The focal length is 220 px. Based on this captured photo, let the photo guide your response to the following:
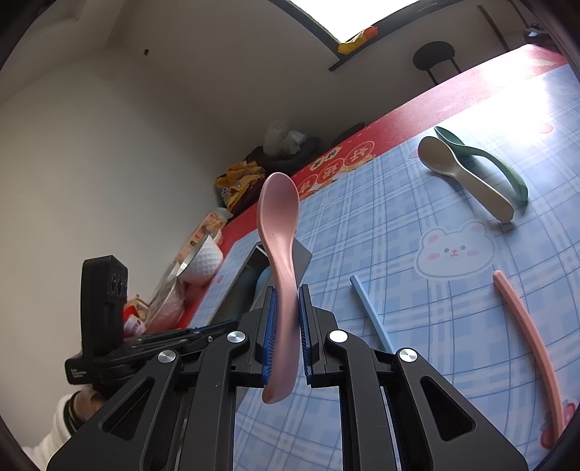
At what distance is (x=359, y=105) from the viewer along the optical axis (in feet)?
3.23

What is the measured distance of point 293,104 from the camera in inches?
43.22

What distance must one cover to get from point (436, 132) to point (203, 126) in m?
1.38

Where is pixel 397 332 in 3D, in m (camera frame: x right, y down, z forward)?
(0.074, 0.061, 0.127)

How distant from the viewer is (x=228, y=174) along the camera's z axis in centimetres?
110.2

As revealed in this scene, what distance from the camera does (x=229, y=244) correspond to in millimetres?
644

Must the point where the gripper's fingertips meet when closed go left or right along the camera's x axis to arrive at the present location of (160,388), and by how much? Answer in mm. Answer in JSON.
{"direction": "left", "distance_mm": 40}

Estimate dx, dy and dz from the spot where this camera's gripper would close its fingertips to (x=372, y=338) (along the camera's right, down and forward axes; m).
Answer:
(0.059, 0.032, 0.010)

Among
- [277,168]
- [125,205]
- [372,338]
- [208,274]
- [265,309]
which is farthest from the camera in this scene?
[277,168]

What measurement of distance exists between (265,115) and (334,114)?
405mm

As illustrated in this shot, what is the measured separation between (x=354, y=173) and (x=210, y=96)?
4.323 ft

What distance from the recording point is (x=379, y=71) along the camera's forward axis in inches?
32.01

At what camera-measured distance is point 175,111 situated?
109.4 centimetres

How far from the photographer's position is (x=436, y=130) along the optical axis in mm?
183

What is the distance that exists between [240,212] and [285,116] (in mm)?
671

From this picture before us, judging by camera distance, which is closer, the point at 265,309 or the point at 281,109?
the point at 265,309

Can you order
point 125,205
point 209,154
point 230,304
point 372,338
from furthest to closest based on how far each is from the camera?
1. point 209,154
2. point 125,205
3. point 230,304
4. point 372,338

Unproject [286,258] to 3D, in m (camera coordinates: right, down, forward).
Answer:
(0.000, 0.010, 0.134)

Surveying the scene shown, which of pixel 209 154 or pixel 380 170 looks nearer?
pixel 380 170

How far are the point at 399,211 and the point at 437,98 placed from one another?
30.8 cm

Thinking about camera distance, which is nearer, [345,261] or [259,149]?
[345,261]

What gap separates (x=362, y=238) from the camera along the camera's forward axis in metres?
0.23

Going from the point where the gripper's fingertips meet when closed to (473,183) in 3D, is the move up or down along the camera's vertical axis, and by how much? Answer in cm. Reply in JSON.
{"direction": "up", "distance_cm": 8.0}

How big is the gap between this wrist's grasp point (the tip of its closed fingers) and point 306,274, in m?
0.13

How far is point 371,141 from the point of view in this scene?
384 millimetres

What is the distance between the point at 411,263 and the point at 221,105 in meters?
1.46

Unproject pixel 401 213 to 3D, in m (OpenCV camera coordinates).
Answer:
(0.114, -0.027, 0.201)
